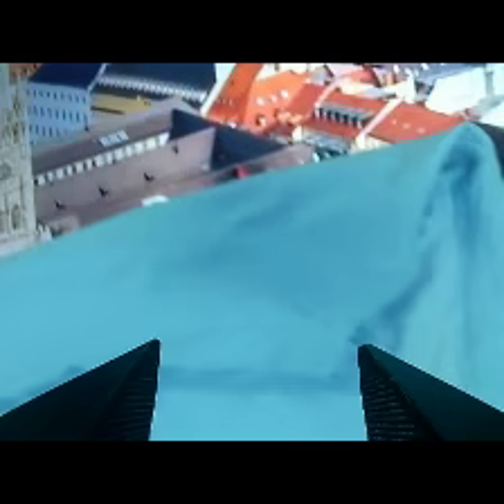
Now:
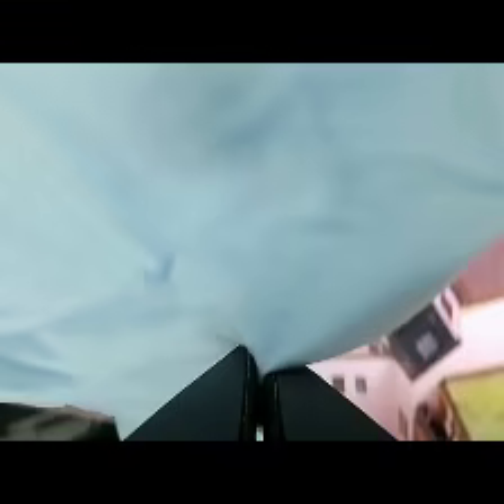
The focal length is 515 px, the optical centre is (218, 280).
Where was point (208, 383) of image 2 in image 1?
on the gripper
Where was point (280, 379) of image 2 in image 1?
on the gripper
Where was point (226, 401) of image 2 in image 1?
on the gripper
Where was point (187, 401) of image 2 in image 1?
on the gripper
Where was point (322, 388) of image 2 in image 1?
on the gripper
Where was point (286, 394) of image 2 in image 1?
on the gripper
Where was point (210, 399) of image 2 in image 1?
on the gripper
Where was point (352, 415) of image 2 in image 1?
on the gripper
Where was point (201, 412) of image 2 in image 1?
on the gripper
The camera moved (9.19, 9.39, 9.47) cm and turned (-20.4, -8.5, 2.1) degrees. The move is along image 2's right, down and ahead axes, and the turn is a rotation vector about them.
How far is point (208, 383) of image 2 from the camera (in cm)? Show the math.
Same point in image 1: it moves with the camera, so can't triangulate
Depth by eye ≈ 12.7 cm
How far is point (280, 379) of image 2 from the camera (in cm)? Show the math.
Same point in image 1: it moves with the camera, so can't triangulate
Depth by eye ≈ 13.2 cm
